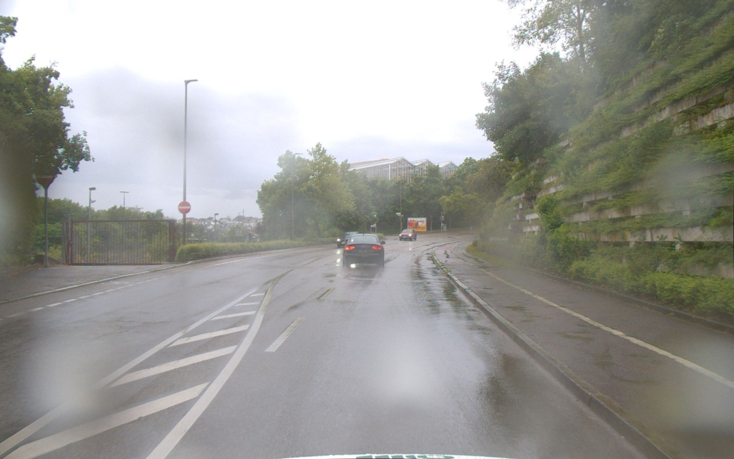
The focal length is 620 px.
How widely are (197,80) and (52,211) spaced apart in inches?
429

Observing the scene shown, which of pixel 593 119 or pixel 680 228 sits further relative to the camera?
pixel 593 119

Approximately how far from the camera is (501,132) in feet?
115

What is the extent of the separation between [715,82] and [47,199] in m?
20.2

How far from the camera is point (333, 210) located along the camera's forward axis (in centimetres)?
6872

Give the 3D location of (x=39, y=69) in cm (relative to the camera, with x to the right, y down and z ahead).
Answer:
(-1025, -458, 1895)

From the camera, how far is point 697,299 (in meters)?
9.70

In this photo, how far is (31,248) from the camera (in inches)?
817

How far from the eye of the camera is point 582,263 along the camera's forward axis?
15841 mm

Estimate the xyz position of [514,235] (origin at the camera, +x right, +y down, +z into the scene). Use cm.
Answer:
(752, 50, 3272)

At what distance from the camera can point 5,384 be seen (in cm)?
563

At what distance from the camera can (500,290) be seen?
14238 mm

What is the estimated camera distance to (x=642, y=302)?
11.2m

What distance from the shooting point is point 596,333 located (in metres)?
8.26

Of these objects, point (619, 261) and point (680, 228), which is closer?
point (680, 228)

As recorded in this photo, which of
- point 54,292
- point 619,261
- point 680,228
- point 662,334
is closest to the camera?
point 662,334

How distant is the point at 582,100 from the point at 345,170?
167ft

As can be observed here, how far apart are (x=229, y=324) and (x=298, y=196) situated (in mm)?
48941

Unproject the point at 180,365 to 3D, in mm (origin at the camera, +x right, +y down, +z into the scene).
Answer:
(-2055, 1419, 6576)

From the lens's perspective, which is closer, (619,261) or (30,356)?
(30,356)

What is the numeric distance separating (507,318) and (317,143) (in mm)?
55102

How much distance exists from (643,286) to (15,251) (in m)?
19.2

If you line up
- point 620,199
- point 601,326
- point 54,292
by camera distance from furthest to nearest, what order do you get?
point 620,199 > point 54,292 > point 601,326
